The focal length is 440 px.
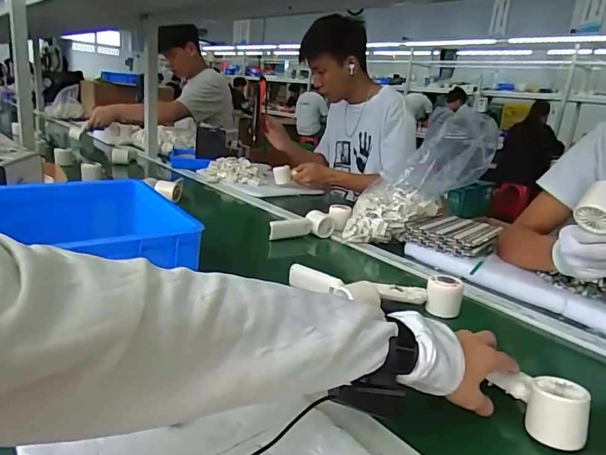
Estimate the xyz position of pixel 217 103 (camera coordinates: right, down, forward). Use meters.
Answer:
(-0.406, -0.587, 2.091)

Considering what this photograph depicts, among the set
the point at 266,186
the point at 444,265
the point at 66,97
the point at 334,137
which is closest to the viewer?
the point at 444,265

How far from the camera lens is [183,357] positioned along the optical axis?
0.301m

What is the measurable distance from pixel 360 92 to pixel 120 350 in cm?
132.0

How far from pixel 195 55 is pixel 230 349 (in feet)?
6.879

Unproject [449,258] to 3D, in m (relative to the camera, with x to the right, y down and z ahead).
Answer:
(0.302, 0.063, 0.910)

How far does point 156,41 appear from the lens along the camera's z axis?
1591 millimetres

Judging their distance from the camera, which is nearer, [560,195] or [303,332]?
[303,332]

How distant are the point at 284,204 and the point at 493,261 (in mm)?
592

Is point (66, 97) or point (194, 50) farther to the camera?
point (66, 97)

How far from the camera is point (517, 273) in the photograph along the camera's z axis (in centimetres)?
85.1

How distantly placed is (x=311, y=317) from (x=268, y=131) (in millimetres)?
1306

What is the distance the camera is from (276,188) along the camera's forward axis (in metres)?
1.436

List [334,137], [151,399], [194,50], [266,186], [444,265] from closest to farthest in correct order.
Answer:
1. [151,399]
2. [444,265]
3. [266,186]
4. [334,137]
5. [194,50]

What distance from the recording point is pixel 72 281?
0.858ft

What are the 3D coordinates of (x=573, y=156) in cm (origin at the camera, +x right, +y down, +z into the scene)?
(57.0, -14.9, 93.3)

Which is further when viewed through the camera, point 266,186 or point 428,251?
point 266,186

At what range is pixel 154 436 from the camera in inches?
15.49

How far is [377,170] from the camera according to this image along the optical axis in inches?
58.99

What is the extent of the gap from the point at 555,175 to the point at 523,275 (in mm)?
274

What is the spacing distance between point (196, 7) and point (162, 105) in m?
0.804

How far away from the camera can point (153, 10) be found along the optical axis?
146.3 cm

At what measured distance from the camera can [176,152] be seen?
1.718 m
